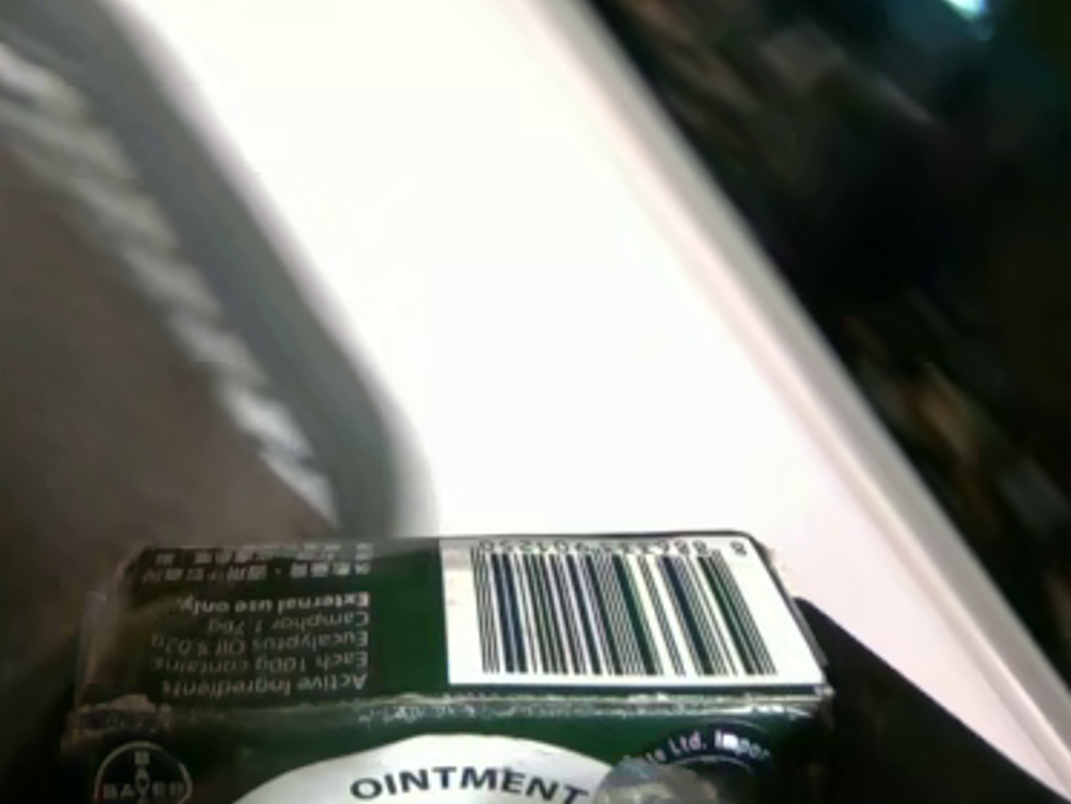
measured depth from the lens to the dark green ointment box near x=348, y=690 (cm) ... 6.7
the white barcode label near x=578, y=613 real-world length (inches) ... 1.1
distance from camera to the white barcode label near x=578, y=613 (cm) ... 7.4
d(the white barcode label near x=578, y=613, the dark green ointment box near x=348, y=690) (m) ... 0.019
